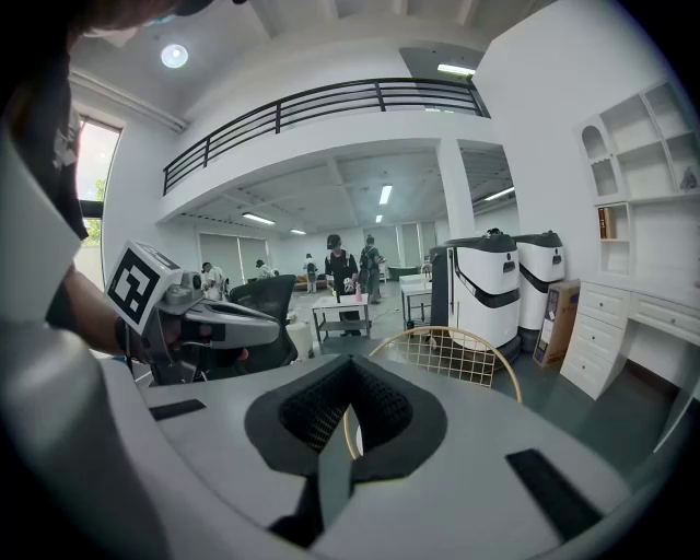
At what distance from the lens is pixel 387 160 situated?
2436 mm

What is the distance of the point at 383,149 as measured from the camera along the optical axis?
1.773 meters

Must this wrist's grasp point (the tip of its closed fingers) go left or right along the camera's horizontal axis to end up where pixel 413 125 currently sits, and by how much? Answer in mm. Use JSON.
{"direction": "right", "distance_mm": 731}

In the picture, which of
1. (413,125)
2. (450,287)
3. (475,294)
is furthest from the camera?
(413,125)

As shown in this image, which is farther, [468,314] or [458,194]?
[458,194]

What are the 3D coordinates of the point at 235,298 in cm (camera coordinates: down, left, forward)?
(9.2, 46.6, 57.2)

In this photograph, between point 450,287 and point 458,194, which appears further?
point 458,194

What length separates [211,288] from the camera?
9.956 feet

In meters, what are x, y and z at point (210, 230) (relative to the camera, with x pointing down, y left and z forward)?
(-1.254, 4.018, 3.726)

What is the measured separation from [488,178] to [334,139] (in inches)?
143.47

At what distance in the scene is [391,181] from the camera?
3222 mm

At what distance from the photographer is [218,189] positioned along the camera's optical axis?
1988 mm

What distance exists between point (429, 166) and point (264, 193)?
11.154ft

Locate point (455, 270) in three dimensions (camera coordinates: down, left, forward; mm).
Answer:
(-32, -795, 1170)

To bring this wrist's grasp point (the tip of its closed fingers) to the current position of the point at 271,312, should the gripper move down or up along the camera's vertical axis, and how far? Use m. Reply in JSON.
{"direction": "down", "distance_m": 0.163}

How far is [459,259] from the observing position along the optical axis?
111.8 cm

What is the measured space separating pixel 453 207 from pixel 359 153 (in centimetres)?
160.3

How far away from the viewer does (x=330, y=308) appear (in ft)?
6.526

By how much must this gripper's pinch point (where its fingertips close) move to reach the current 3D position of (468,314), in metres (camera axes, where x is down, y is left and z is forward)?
(0.241, -0.861, 0.959)

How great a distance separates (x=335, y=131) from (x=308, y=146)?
36.2 cm

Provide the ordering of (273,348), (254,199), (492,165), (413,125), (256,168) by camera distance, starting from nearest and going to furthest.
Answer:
(273,348)
(413,125)
(256,168)
(492,165)
(254,199)

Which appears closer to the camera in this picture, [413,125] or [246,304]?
[246,304]

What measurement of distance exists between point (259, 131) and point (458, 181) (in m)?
2.932

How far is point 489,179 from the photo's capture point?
2.901 meters

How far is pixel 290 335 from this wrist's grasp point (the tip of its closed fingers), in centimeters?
169.1

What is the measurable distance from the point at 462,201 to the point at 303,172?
251.5cm

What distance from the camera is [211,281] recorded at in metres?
3.008
